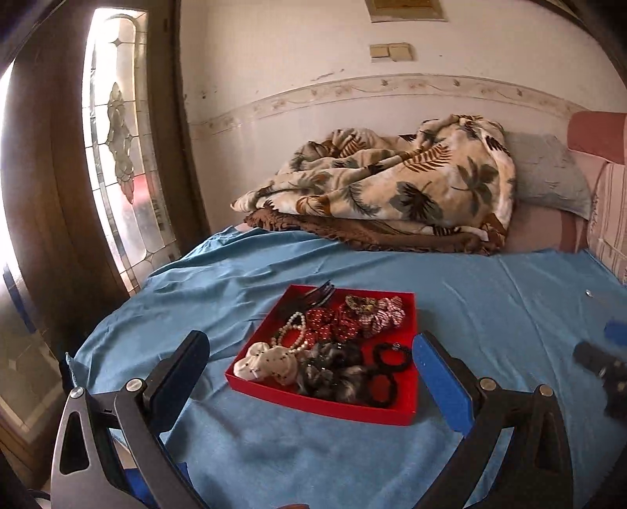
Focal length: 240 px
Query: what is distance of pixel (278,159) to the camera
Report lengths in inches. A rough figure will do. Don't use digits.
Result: Forty inches
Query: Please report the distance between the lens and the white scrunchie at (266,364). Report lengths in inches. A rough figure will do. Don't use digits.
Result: Ten inches
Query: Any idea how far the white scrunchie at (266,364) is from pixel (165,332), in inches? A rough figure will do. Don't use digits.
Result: Eleven inches
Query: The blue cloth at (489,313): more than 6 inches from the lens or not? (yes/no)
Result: Yes
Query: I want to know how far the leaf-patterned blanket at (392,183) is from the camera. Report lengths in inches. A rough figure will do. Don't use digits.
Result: Twenty-three inches
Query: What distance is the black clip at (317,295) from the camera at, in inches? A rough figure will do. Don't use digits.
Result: Sixteen inches
